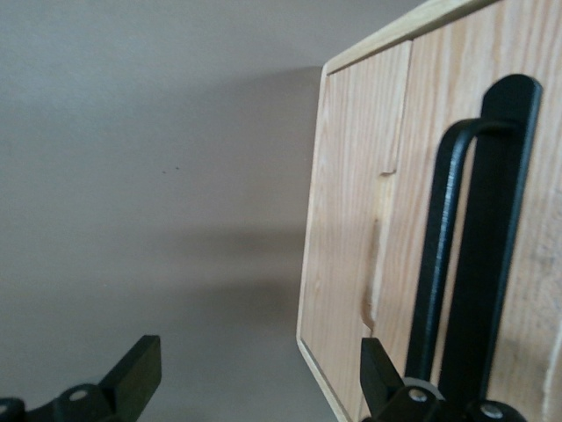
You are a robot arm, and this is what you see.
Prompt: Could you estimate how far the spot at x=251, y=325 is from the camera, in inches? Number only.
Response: 16.4

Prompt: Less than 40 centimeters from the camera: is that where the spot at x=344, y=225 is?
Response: Yes.

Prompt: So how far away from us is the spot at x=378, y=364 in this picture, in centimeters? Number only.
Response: 12.2

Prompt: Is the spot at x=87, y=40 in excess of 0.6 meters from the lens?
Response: No.

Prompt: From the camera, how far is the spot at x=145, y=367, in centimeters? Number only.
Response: 13.1

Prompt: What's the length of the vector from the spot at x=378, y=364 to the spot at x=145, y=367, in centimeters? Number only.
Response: 8.8

